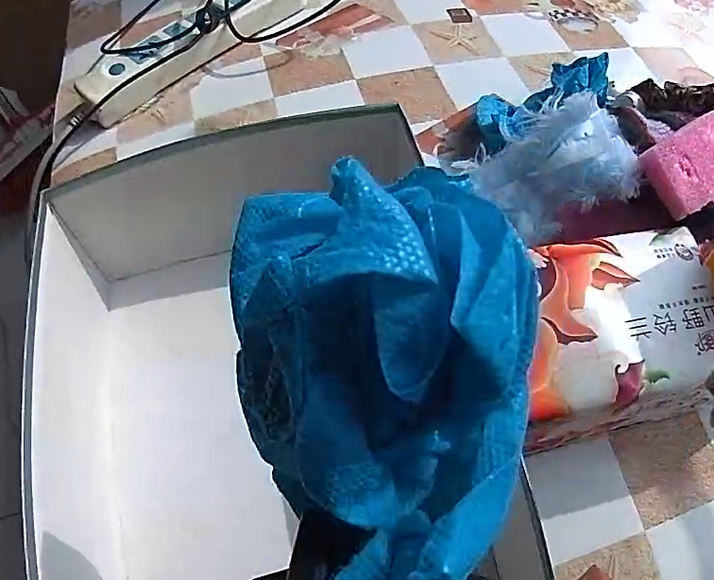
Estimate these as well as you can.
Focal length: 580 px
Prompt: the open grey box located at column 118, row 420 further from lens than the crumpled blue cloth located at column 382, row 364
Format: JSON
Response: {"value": true}

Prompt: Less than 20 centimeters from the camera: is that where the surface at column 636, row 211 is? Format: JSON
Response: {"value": false}

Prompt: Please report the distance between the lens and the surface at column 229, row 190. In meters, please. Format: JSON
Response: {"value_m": 0.328}

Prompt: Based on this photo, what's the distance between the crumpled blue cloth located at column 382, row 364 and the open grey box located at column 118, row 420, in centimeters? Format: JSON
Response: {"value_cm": 28.4}

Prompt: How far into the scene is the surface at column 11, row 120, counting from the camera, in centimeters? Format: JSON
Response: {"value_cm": 100.5}

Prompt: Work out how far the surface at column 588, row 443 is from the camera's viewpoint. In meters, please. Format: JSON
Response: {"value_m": 0.298}

